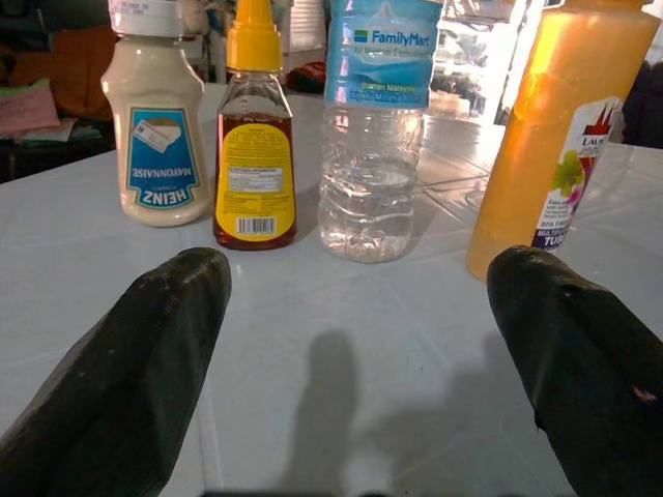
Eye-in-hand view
What's the distance to the spot at pixel (202, 259) from the camera position?
The depth is 9.0 centimetres.
What's the distance to the spot at pixel (404, 451) from the camera position?
The depth is 15.5 centimetres.
What's the distance to the spot at pixel (10, 144) from the camera position?
The depth is 130.1 centimetres.
What's the distance to the spot at pixel (382, 448) from the camera position?
The depth is 15.5 centimetres.
